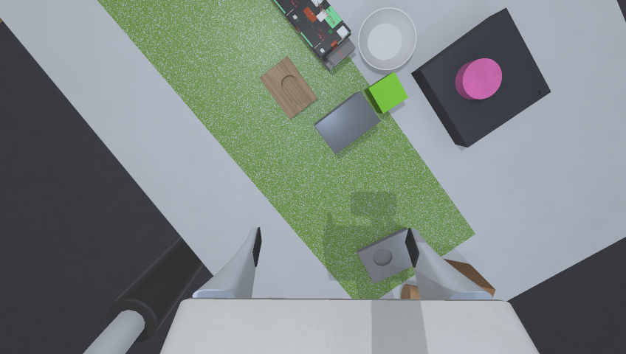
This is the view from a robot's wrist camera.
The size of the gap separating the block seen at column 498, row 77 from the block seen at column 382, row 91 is 3.1 centimeters.
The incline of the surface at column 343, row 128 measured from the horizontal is 0°.
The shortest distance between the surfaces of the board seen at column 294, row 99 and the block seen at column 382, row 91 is 7.0 centimeters.
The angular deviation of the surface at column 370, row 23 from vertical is 45°.
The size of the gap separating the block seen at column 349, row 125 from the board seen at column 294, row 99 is 2.7 centimeters.
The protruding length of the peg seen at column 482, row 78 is 2.1 centimeters.
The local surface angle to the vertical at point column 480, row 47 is 90°.
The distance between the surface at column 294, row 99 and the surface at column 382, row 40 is 15.1 centimeters.
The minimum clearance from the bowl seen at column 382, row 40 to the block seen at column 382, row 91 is 0.5 centimeters.
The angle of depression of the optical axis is 77°.
